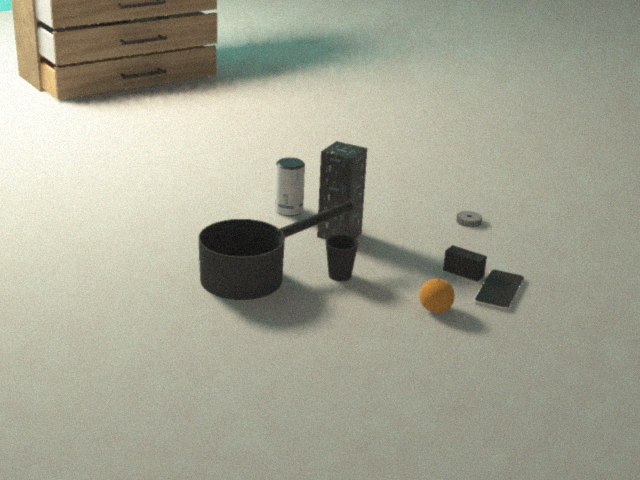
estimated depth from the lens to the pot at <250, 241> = 2.05 m
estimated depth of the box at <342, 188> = 2.11 m
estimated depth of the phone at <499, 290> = 1.99 m
